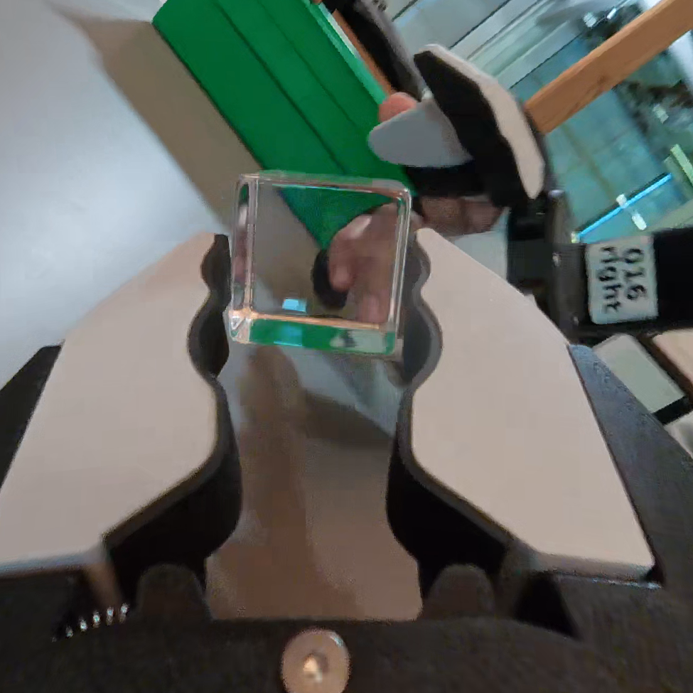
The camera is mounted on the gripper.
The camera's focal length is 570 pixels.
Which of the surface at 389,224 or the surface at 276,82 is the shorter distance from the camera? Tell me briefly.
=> Looks like the surface at 389,224.
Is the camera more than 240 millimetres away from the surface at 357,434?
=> Yes.
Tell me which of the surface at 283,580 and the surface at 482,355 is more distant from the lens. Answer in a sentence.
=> The surface at 283,580 sits farther back.
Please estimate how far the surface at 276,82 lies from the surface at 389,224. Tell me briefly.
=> Roughly 330 millimetres.
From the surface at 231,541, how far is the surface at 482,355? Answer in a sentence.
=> I'd say 128 millimetres.
